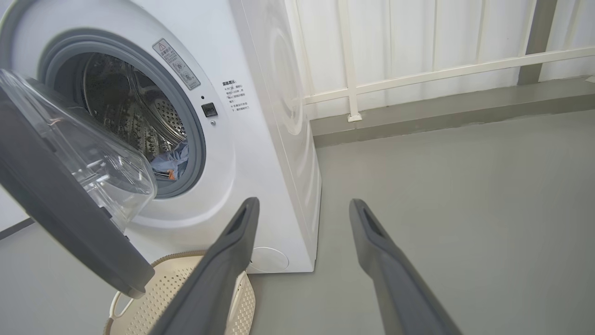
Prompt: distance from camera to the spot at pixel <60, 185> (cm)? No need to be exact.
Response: 19 cm

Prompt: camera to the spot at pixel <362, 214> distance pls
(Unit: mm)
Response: 88 mm

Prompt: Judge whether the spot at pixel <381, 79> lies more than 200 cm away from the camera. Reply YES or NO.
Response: NO

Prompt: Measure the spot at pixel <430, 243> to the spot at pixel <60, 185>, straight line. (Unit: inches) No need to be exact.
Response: 26 in

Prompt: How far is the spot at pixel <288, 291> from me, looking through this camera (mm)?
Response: 536 mm

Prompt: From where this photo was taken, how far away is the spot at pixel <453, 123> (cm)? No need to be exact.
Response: 102 cm

